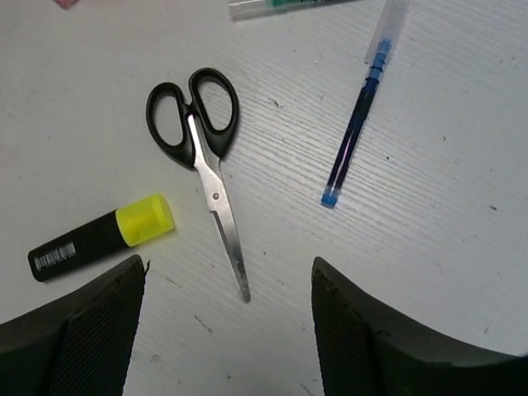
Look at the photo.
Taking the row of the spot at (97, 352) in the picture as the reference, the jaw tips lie above it.
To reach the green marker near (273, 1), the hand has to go right.
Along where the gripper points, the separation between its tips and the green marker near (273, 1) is 215 mm.
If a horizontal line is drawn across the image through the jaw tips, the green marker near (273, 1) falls above it.
